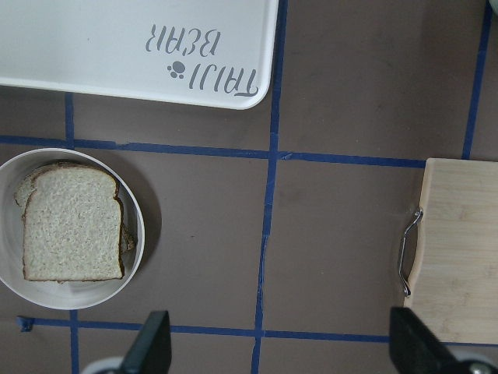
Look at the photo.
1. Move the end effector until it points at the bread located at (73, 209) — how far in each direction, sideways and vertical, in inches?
Left 8.5 in, up 0.4 in
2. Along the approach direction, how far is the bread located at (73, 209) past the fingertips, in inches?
Approximately 10.0 in
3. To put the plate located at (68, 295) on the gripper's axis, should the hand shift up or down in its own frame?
Down
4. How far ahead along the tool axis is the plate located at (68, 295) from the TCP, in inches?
Approximately 11.5 in
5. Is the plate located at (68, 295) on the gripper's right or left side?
Left
